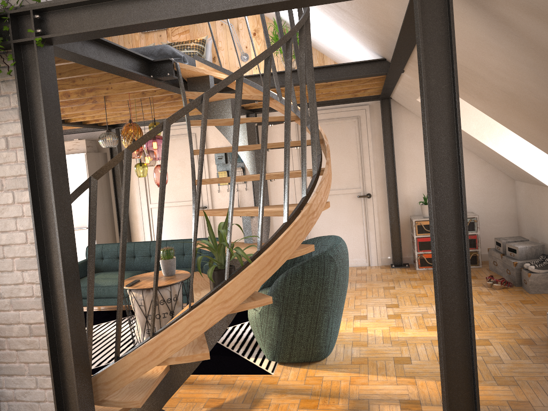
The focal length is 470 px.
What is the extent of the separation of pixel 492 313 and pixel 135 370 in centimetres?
350

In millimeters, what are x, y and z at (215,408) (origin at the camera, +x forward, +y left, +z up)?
(3270, 400, -1536)

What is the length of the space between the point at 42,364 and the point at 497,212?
5883 mm

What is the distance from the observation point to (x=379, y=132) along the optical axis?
6.71 metres

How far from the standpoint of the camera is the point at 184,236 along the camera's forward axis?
7.36 meters

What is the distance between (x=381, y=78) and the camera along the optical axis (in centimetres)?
502

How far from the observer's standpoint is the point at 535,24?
191 cm

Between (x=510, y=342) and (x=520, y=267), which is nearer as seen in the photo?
(x=510, y=342)

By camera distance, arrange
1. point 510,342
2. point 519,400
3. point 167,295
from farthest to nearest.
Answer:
point 167,295 > point 510,342 > point 519,400

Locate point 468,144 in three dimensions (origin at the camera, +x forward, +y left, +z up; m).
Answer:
(6.06, -2.49, 0.52)

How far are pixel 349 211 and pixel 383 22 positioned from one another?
12.8 feet

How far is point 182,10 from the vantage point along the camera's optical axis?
2.20m

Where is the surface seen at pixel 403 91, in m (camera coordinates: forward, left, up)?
(5.40, -1.47, 1.07)

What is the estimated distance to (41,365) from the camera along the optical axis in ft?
8.28

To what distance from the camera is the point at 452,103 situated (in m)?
2.01

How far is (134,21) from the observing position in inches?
88.3

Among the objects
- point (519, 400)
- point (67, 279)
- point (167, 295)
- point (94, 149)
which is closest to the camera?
point (67, 279)

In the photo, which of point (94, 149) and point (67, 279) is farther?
point (94, 149)

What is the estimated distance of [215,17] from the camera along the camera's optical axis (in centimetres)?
219

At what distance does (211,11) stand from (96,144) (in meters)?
5.80

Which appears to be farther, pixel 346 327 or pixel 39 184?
pixel 346 327

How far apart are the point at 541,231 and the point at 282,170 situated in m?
3.44

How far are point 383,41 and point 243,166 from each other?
145 inches
